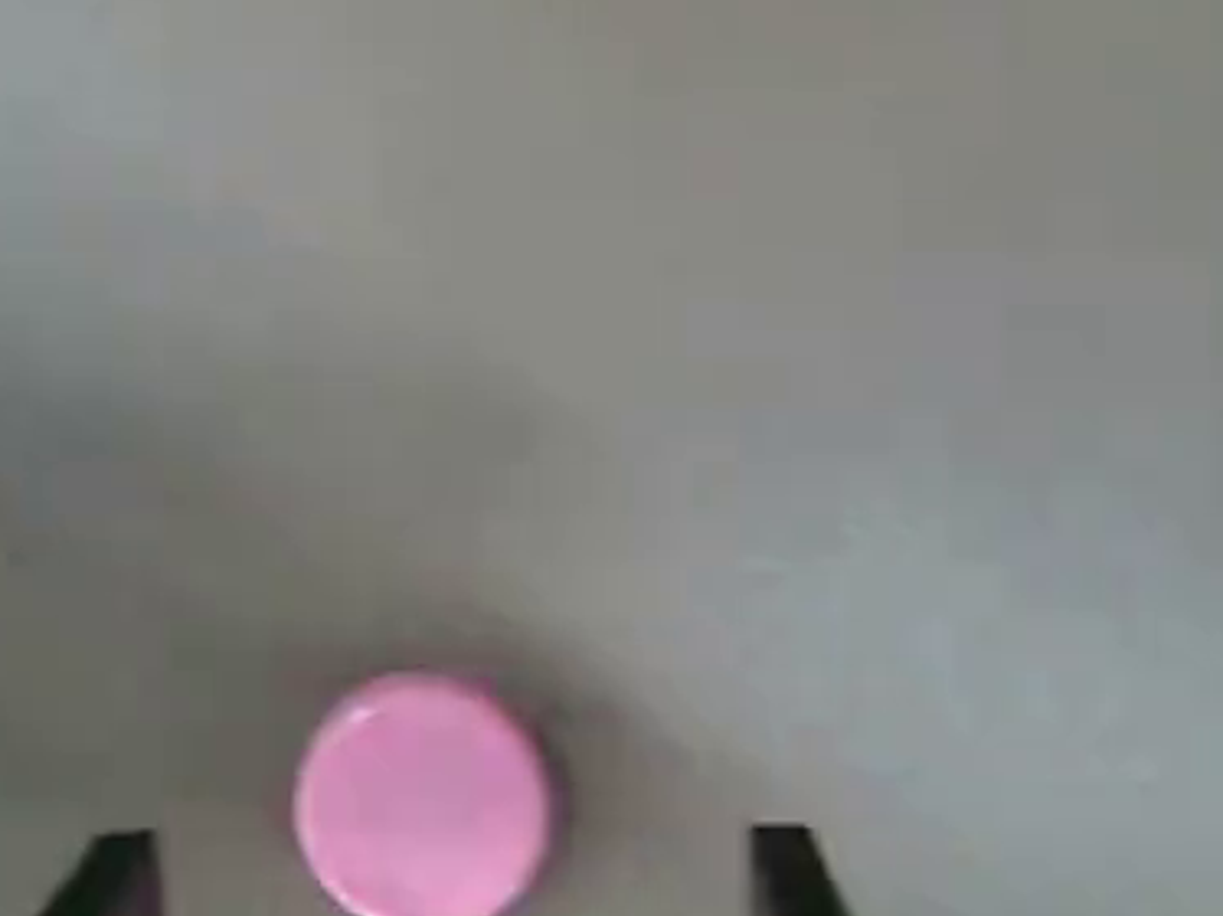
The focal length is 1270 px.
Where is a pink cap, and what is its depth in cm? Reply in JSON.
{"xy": [426, 803], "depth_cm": 20.6}
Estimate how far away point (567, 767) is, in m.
0.220
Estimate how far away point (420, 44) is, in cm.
22.9
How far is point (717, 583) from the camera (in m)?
0.222
